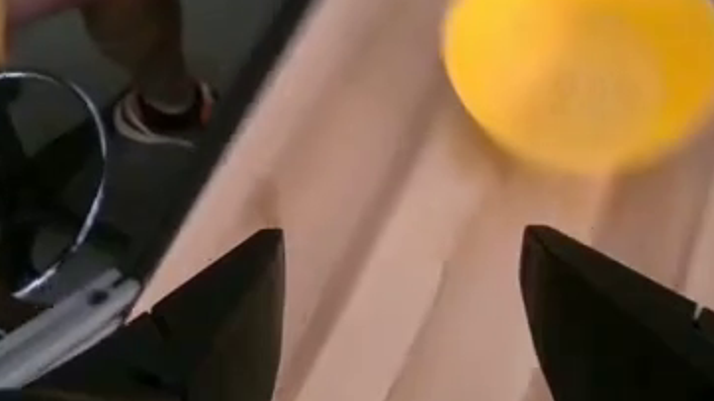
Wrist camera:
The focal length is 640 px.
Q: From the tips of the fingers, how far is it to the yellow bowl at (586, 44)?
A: 10.1 in.
